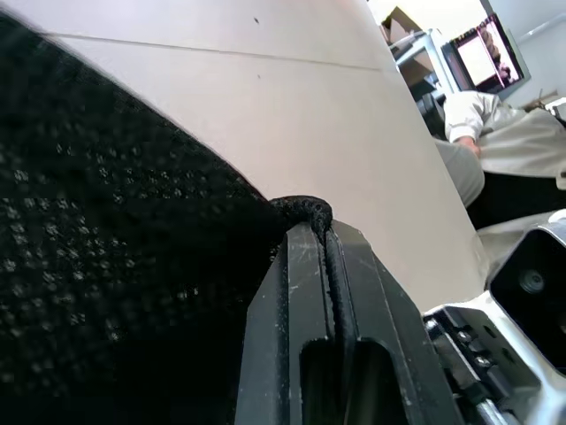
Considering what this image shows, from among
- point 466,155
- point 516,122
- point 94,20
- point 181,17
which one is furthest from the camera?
point 516,122

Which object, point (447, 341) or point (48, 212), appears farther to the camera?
point (447, 341)

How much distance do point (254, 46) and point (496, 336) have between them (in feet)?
0.977

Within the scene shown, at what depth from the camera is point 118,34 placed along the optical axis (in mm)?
213

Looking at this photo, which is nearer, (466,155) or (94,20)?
(94,20)

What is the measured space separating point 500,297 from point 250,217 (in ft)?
0.352

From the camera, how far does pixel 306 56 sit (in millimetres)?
393

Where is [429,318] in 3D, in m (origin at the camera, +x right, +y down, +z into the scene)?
(0.060, 0.043, 0.143)

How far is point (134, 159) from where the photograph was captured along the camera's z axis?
9.5 centimetres

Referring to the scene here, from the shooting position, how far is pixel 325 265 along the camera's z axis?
69mm

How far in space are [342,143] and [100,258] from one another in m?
0.319

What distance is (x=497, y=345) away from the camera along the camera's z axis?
12.9 centimetres

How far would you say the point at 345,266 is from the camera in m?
0.066

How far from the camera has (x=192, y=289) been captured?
0.100 m

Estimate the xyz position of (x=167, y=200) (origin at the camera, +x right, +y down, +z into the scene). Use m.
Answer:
(-0.031, -0.004, 0.095)

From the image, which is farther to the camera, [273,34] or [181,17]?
[273,34]

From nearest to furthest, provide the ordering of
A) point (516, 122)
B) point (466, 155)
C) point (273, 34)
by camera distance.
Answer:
point (273, 34) < point (466, 155) < point (516, 122)

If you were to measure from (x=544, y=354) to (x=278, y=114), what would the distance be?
253mm

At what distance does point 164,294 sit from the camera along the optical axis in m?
0.099

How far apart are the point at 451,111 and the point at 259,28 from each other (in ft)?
3.009

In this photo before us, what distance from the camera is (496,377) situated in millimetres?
122

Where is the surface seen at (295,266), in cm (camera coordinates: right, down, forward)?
(0.2, 1.0, 6.6)
